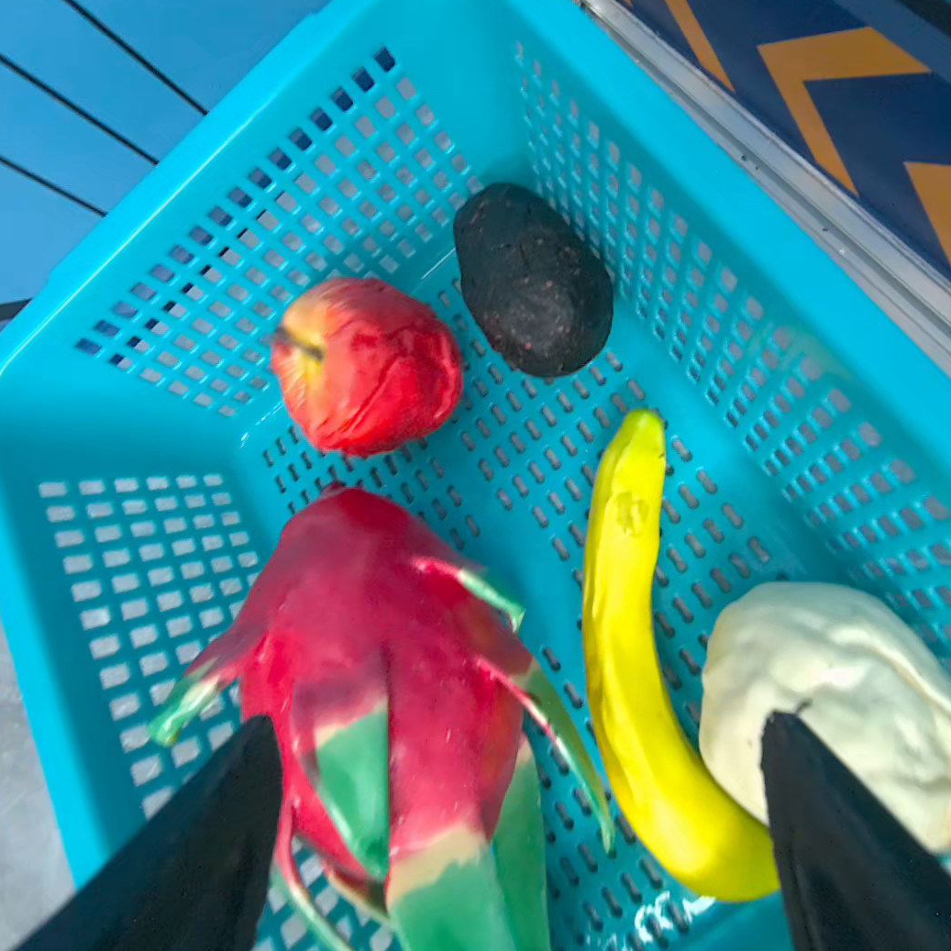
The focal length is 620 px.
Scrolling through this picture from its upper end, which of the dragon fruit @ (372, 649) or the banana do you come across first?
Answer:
the dragon fruit
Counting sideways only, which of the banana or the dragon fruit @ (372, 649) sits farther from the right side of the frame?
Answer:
the dragon fruit
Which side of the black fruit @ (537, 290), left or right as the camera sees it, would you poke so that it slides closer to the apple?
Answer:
right
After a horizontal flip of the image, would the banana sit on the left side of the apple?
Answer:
yes
